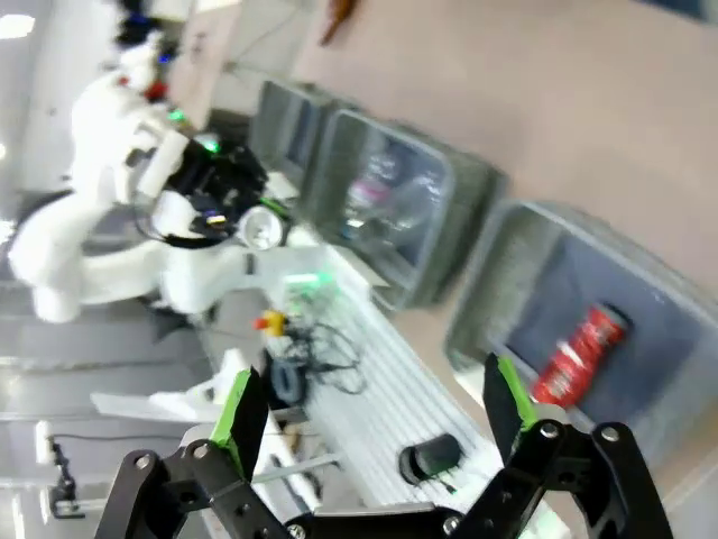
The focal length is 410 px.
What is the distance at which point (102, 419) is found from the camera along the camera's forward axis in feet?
9.224

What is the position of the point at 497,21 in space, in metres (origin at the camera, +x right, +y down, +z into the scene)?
(0.191, -0.367, 0.483)

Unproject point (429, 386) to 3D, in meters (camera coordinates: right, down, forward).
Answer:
(0.128, 0.215, 0.779)

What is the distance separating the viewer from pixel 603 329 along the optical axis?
376 millimetres

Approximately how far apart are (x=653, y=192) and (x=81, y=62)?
5.748m

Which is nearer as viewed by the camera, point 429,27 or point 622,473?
point 622,473

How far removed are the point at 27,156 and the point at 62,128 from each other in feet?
2.103

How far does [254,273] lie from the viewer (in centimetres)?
100.7

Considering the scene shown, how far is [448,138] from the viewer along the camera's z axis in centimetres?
56.5

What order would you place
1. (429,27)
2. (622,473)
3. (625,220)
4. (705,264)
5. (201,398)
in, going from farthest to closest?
1. (201,398)
2. (429,27)
3. (625,220)
4. (705,264)
5. (622,473)

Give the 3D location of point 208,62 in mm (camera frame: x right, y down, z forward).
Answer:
(-776, -1070, 1727)

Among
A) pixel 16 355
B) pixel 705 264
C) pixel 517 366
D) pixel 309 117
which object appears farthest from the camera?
pixel 16 355

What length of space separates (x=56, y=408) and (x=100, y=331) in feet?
3.453

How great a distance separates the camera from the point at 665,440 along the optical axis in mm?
319

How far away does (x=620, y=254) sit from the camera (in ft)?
0.975

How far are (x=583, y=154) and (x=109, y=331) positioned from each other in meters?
4.307

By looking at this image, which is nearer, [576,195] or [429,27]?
[576,195]

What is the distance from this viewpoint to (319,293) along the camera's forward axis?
1.066 meters

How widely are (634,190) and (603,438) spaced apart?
1.251 ft

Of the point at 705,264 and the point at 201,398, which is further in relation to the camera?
the point at 201,398

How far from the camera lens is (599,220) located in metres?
0.393

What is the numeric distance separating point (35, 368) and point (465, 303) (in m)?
3.876

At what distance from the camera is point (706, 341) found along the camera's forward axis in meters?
0.296
